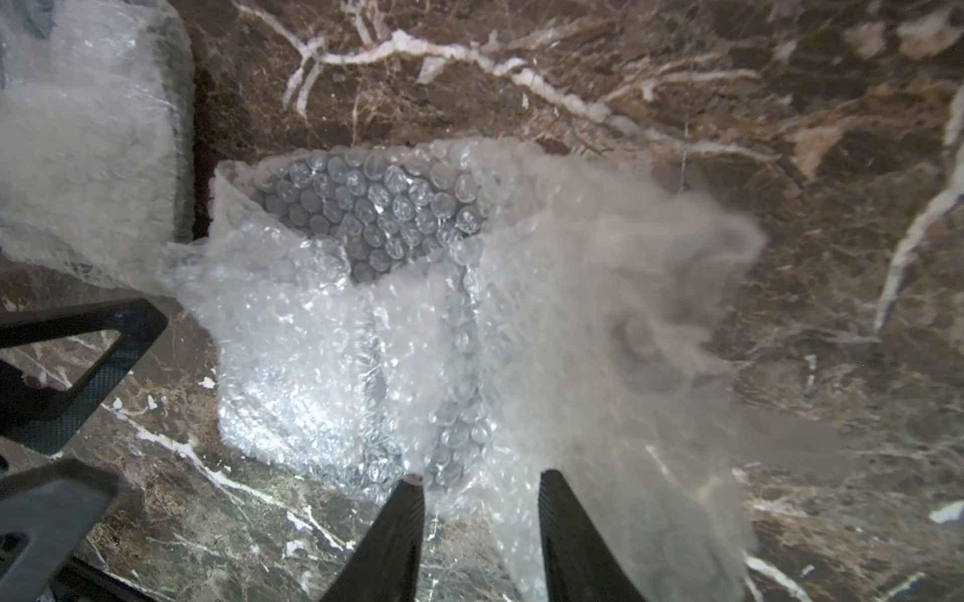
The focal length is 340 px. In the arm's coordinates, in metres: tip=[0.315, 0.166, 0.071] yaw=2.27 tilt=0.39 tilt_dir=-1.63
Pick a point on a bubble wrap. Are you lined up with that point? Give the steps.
Bubble wrap: pixel (95, 73)
Going straight down, the gripper lands at: (521, 389)
Error right in the image ~ -0.183 m
Error up in the image ~ 0.128 m
Image right, in the arm's axes = (cos(yaw), sin(yaw)) = (cos(2.27), sin(2.27)) = (-0.644, 0.765)
Image up, in the arm's axes = (-sin(yaw), cos(yaw)) = (-0.765, -0.644)
Move = error right * image right + error up * image up = -0.183 * (-0.644, 0.765) + 0.128 * (-0.765, -0.644) = (0.020, -0.222) m
Target = tip + move = (0.315, 0.166) + (0.020, -0.222) = (0.335, -0.056) m
Length of the move = sqrt(0.020**2 + (-0.222)**2) = 0.223 m
Lined up (within 0.02 m)? 0.223 >= 0.02, so no
